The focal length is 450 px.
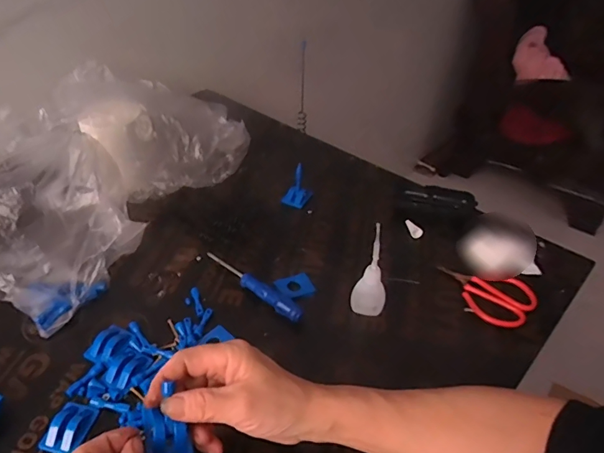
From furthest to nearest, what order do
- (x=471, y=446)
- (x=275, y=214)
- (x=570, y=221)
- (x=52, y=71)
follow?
(x=570, y=221)
(x=52, y=71)
(x=275, y=214)
(x=471, y=446)

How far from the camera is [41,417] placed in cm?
39.4

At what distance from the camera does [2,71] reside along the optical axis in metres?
0.75

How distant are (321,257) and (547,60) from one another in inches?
67.49

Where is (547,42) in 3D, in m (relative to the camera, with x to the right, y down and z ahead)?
(0.958, -0.722, 1.808)

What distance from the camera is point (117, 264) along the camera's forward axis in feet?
1.82

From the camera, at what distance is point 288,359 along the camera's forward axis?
18.29 inches

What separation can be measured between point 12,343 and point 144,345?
14.1cm

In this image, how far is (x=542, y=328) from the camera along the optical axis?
49.2 cm

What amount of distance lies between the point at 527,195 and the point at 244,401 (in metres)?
1.88

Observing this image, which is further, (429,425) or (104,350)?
(104,350)

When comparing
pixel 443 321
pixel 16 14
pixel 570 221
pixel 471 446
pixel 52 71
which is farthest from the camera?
pixel 570 221

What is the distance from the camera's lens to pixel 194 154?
0.64 m

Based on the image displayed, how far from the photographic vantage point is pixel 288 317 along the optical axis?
1.600 ft

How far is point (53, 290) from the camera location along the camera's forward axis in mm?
486

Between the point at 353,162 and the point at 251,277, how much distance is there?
32.7 cm

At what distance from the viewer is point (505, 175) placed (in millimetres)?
1896

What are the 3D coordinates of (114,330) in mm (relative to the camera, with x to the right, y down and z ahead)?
(-201, 112, 468)

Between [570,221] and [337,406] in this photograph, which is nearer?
[337,406]

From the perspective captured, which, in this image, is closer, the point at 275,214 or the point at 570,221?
the point at 275,214

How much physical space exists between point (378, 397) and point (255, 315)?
0.18 metres

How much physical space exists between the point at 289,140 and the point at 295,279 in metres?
0.34

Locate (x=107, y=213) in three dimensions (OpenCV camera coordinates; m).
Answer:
(-0.221, -0.015, 0.496)
